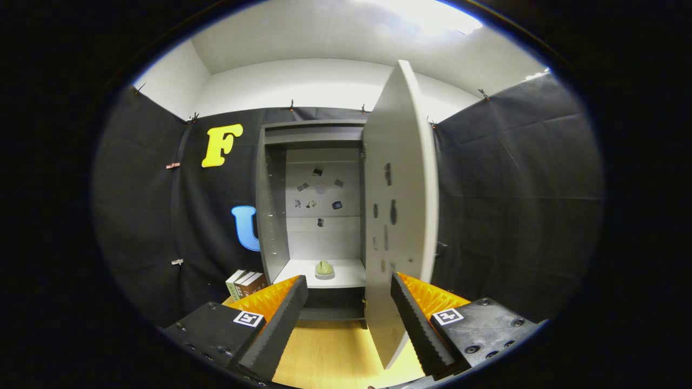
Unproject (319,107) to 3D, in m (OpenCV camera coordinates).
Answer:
(-0.179, -0.622, 0.880)

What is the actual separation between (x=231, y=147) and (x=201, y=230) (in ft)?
1.772

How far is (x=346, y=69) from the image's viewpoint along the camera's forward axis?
3.196 ft

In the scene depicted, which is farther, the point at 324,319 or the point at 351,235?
the point at 351,235

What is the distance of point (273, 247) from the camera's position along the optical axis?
0.582 meters

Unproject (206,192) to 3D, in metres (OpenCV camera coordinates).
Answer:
(-0.760, -0.058, 0.707)

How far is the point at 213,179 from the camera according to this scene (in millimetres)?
718

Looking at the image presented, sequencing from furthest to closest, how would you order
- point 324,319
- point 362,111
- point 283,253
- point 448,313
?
point 362,111, point 283,253, point 324,319, point 448,313

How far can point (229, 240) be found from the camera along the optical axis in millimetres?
714

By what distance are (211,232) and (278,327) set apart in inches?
36.69

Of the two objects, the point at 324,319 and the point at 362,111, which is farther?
the point at 362,111

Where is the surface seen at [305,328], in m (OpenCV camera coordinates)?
(-0.183, 0.584, 0.516)

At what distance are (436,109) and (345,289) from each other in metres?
1.485

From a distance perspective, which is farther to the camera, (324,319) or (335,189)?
(335,189)

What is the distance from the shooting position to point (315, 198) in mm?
805

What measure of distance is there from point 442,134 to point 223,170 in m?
1.417

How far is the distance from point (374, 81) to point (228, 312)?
1.445 m

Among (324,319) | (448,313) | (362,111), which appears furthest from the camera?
(362,111)

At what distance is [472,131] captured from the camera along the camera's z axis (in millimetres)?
856

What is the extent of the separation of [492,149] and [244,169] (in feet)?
4.461

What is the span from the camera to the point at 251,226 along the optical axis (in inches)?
28.63

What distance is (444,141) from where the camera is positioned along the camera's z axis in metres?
1.079

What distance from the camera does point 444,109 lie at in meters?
1.081
